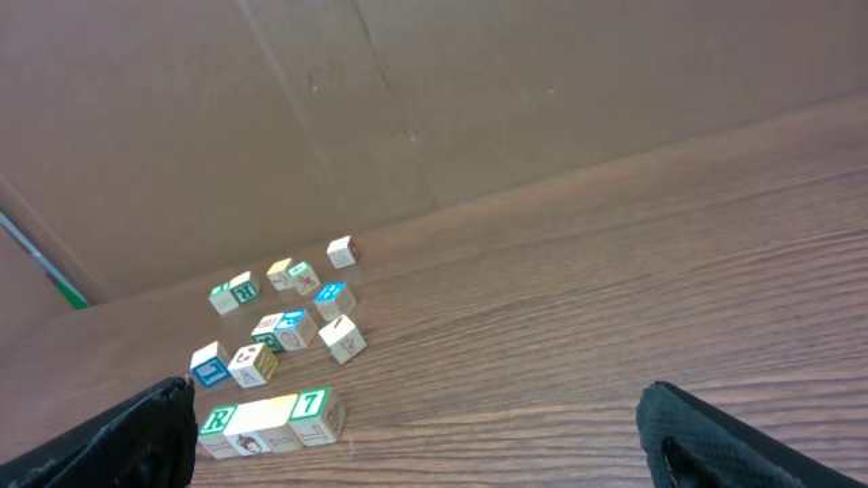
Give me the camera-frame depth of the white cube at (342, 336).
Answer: I'd estimate 16.0 inches.
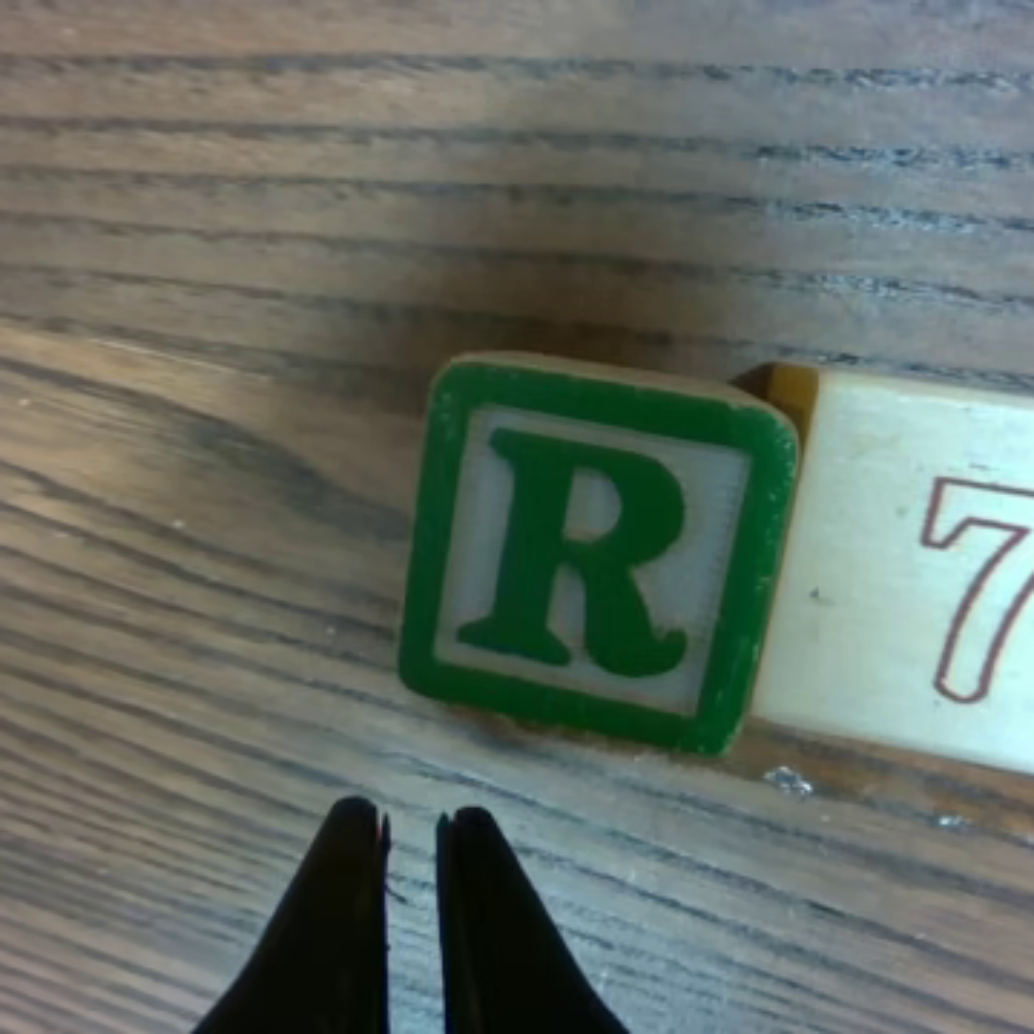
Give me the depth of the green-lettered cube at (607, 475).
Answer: I'd estimate 3.0 inches.
